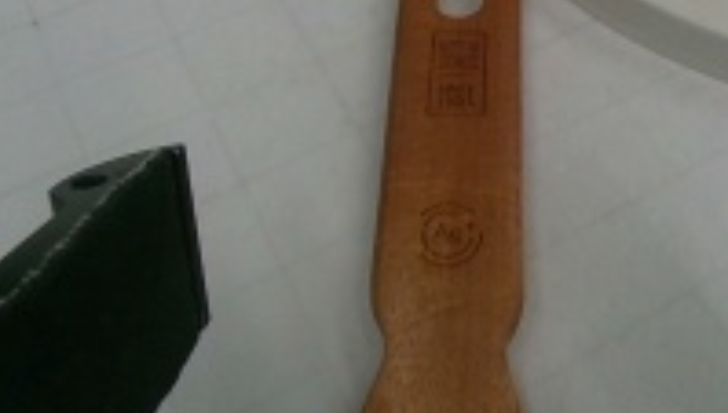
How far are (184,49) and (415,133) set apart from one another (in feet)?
0.19

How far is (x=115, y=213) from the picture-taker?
0.271ft

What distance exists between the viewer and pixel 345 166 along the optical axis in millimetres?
152

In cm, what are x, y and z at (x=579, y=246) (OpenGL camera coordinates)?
(3.9, -0.7, -13.9)

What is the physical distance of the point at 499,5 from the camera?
15.4 cm

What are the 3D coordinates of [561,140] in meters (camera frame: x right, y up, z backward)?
(0.038, 0.013, -0.149)

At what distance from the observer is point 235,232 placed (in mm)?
149

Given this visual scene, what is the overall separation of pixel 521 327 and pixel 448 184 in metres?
0.03

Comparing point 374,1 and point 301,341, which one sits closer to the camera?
point 301,341

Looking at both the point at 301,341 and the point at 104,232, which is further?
the point at 301,341

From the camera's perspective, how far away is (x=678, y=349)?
128 mm

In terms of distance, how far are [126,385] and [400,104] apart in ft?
0.26

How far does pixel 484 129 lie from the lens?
0.462 feet

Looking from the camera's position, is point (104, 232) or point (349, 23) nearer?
point (104, 232)

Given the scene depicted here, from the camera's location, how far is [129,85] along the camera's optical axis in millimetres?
167

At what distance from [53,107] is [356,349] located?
3.15 inches

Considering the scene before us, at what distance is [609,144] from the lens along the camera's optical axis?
147 mm

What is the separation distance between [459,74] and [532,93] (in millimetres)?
18

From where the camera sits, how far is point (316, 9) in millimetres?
171

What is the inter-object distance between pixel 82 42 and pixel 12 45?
0.047 ft

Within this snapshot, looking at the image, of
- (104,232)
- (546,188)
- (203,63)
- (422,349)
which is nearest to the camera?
(104,232)

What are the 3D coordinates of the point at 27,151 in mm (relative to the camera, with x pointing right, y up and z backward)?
(-63, 11, -163)

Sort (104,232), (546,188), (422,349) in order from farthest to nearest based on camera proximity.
(546,188) > (422,349) > (104,232)
